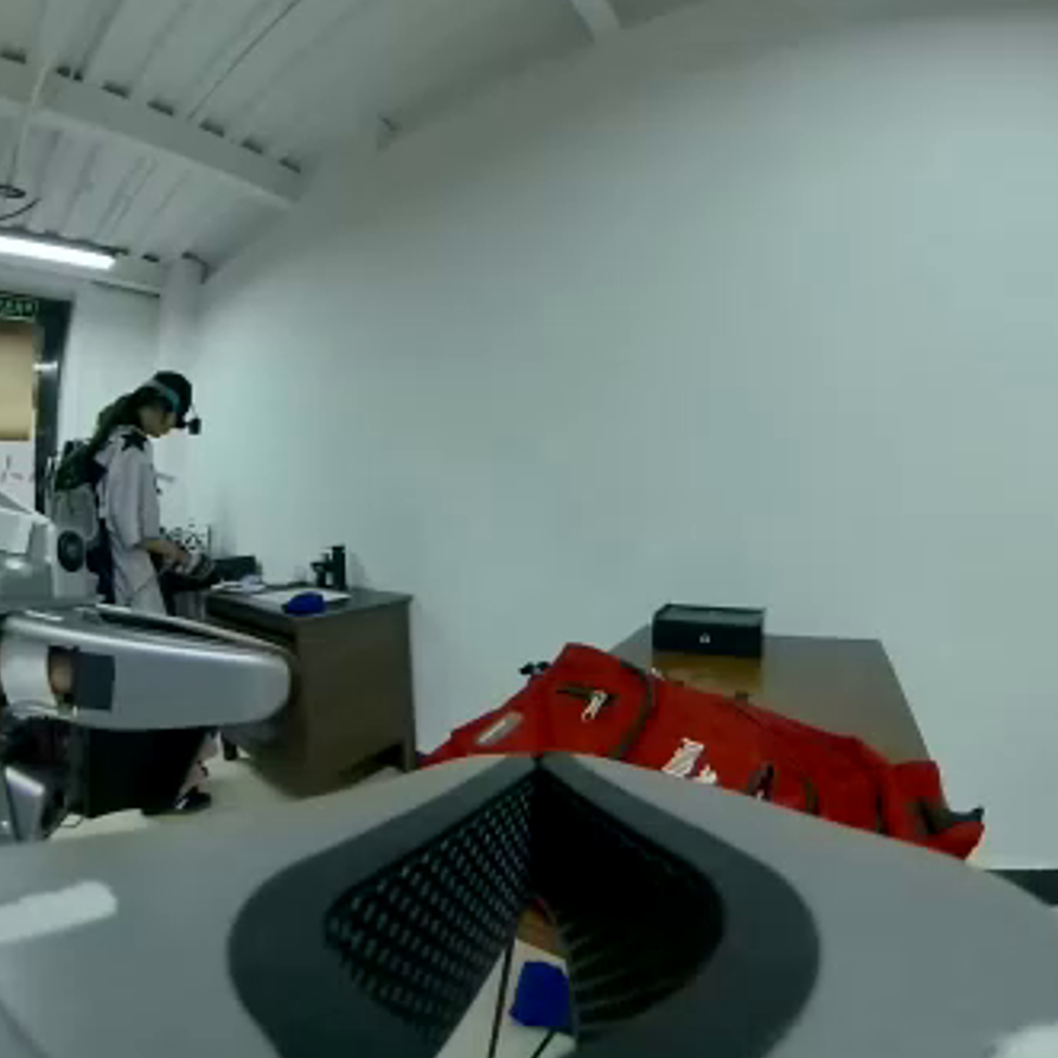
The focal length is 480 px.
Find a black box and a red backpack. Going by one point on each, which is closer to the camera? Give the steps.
Black box: pixel (682, 628), depth ≈ 103.1 cm
Red backpack: pixel (589, 701), depth ≈ 50.5 cm
Compare the depths: 50.5 < 103.1
Closer to the camera: red backpack
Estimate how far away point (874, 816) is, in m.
0.360
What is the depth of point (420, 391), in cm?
169.0
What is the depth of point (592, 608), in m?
1.357
